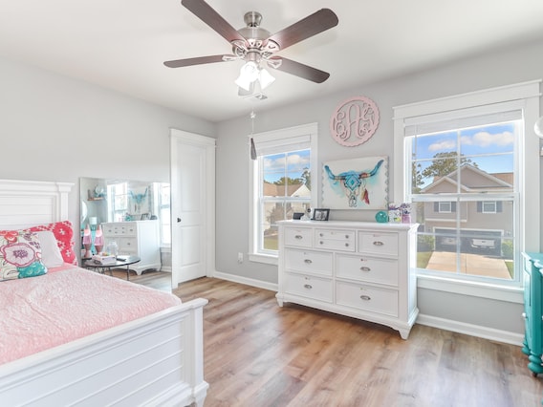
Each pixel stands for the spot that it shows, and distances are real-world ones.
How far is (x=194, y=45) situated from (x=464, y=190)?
107 inches

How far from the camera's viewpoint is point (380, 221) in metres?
2.94

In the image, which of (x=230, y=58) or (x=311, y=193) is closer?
(x=230, y=58)

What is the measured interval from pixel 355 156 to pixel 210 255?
262 centimetres

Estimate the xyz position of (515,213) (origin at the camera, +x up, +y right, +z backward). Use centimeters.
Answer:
(-9, 209, -249)

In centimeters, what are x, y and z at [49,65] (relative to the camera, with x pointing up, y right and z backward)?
(128, -207, -264)

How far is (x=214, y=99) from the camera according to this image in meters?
3.50

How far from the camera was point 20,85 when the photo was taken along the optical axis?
2.58 metres

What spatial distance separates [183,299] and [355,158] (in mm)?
2611

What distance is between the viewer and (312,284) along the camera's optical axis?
304cm

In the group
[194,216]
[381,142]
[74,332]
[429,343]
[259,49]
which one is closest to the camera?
[74,332]

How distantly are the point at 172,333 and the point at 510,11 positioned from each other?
293 cm

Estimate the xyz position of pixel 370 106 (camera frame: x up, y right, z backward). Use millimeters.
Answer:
(1041, 1061, -3095)

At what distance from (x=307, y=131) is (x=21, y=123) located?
2891mm

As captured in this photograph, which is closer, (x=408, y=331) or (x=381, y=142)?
(x=408, y=331)

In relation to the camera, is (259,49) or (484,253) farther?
(484,253)

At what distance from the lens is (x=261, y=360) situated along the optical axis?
215 cm

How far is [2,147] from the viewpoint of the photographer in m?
2.48

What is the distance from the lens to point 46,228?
2.53 meters

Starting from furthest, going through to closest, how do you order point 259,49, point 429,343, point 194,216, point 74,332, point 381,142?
point 194,216
point 381,142
point 429,343
point 259,49
point 74,332

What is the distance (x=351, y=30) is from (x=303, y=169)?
1.81 meters

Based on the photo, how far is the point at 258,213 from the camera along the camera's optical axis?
4.13 metres

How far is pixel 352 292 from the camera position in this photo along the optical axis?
9.15 ft
